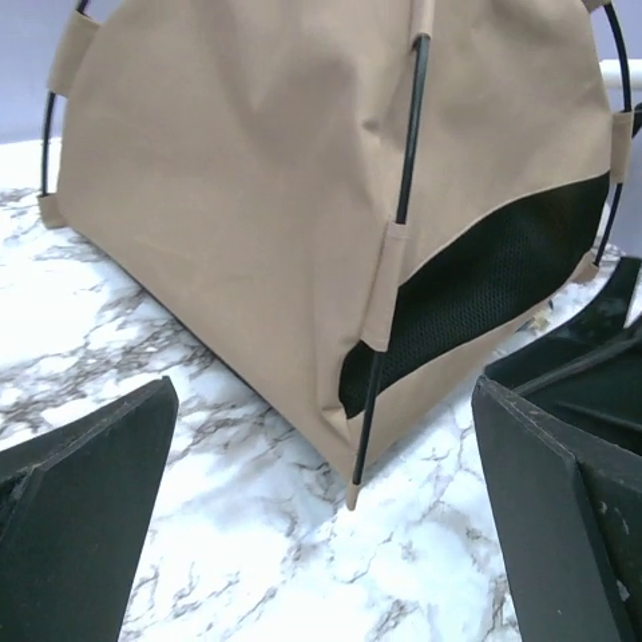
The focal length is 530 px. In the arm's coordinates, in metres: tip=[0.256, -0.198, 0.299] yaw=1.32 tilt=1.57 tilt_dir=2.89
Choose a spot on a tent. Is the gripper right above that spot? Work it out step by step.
Tent: pixel (277, 201)
Where the gripper would land: (235, 608)
Offset right in the image ≈ -0.016 m (measured in the arm's xy plane; from this camera angle, the point appears right of the landing spot)
Offset up in the image ≈ 0.199 m
Image right, in the arm's axes = (cos(yaw), sin(yaw)) = (cos(1.32), sin(1.32)) = (0.248, 0.969)
Image up, in the arm's axes = (-sin(yaw), cos(yaw)) = (-0.969, 0.248)
Move = offset right × image right + offset up × image up = -0.016 × (0.248, 0.969) + 0.199 × (-0.969, 0.248) = (-0.197, 0.034) m
New position = tip + move = (0.256, -0.198) + (-0.197, 0.034) = (0.059, -0.164) m
Length of the move = √((-0.197)² + 0.034²) = 0.200 m
Lined up (within 0.02 m)? 0.200 ≥ 0.02, so no
